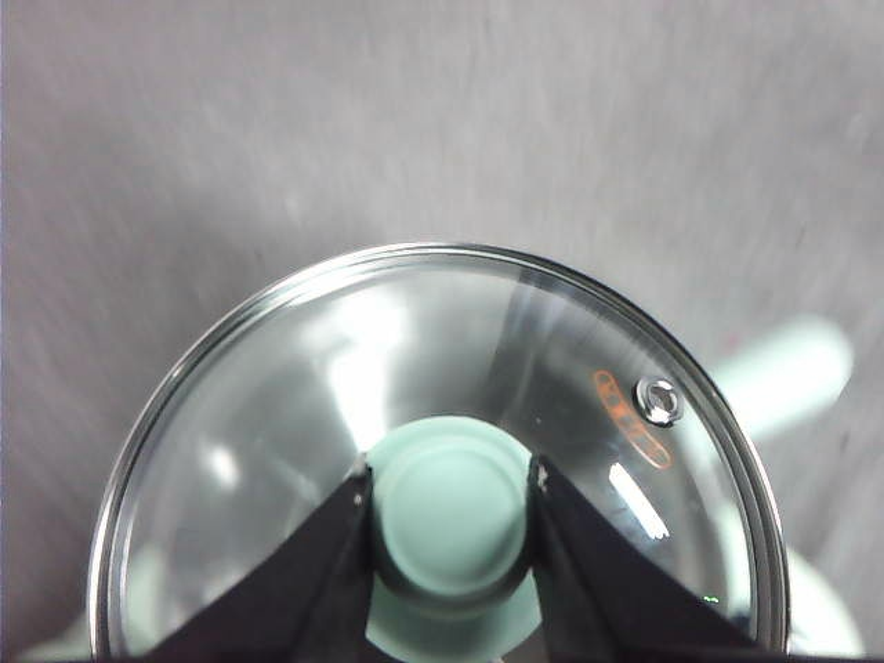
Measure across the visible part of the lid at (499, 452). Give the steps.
Real size ≈ 15.2 cm
Endpoints: (123, 452), (753, 452)
Size in the image = 753 - 123 = 630 px
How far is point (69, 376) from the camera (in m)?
0.327
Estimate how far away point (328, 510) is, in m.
0.100
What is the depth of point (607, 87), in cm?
42.9
